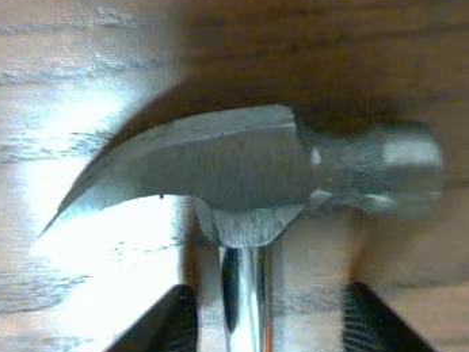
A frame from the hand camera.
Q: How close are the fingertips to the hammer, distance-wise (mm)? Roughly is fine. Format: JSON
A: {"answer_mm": 43}
